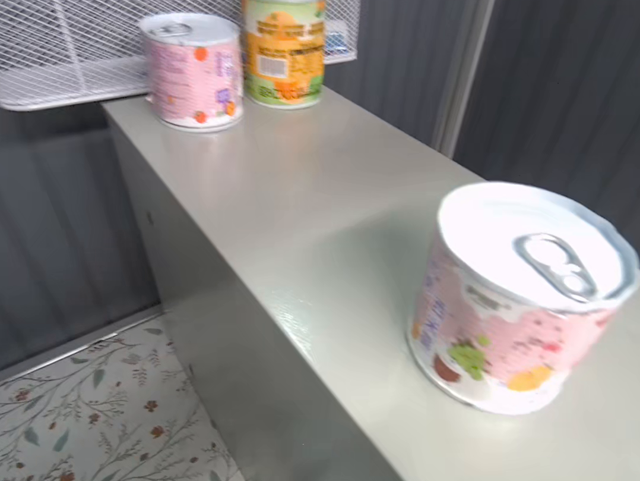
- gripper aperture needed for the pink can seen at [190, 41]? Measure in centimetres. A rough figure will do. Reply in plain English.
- The breadth of the pink can seen at [190, 41] is about 7 centimetres.
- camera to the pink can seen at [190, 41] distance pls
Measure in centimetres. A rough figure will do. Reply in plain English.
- The range from the camera to the pink can seen at [190, 41] is 29 centimetres.
